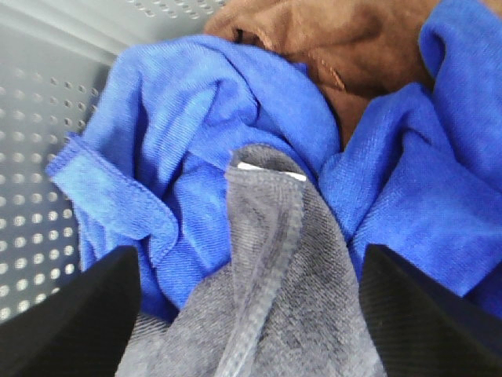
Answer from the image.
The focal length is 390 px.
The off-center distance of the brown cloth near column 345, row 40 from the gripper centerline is 5.5 cm to the right.
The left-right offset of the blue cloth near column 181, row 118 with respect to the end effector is 3.4 cm to the left.
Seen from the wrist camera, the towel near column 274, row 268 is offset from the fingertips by 0.9 cm to the right.
